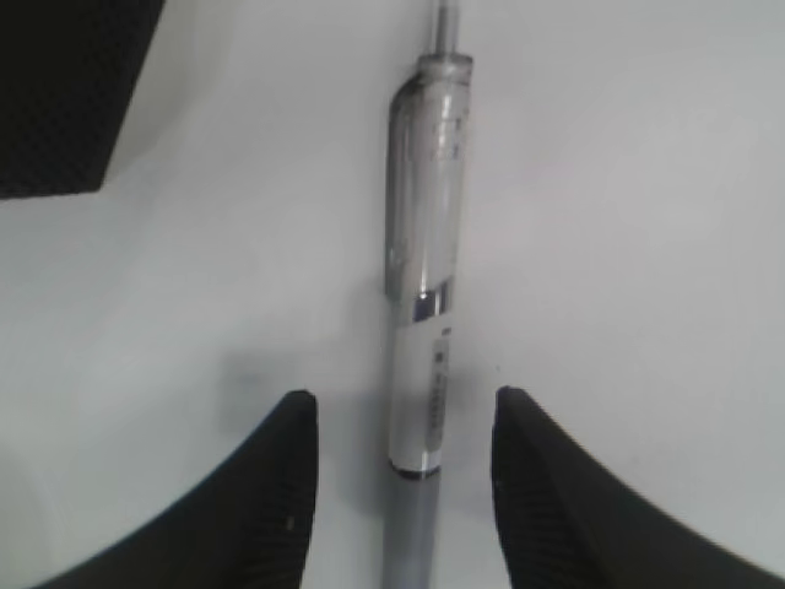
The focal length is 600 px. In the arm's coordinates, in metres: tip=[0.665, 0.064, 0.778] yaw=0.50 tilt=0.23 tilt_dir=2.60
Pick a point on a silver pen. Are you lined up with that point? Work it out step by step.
Silver pen: at (429, 111)
Where the gripper would land: (407, 420)
Error right in the picture ≈ 0.003 m
Error up in the picture ≈ 0.063 m
Picture right, in the arm's axes = (cos(yaw), sin(yaw)) = (cos(0.50), sin(0.50)) = (0.878, 0.479)
Picture up, in the arm's axes = (-sin(yaw), cos(yaw)) = (-0.479, 0.878)
Move = error right × picture right + error up × picture up = 0.003 × (0.878, 0.479) + 0.063 × (-0.479, 0.878) = (-0.028, 0.057) m
New position = tip + move = (0.665, 0.064) + (-0.028, 0.057) = (0.637, 0.121) m
Length of the move = √((-0.028)² + 0.057²) = 0.064 m
Lined up (within 0.02 m)? 0.064 ≥ 0.02, so no
